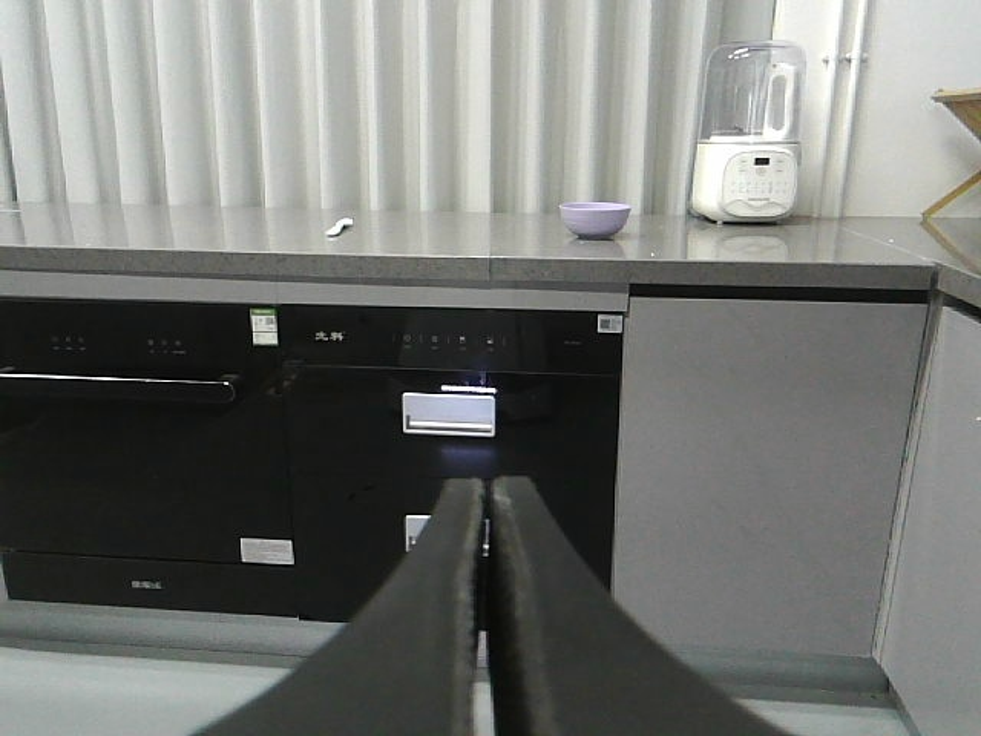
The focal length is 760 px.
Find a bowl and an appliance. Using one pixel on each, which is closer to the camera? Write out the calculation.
Bowl: at (587, 218), depth ≈ 138.0 cm
Appliance: at (747, 154), depth ≈ 155.4 cm
Depths: 138.0 < 155.4
Closer to the camera: bowl
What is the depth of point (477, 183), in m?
1.84
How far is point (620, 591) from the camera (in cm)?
135.4
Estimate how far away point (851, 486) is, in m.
1.26
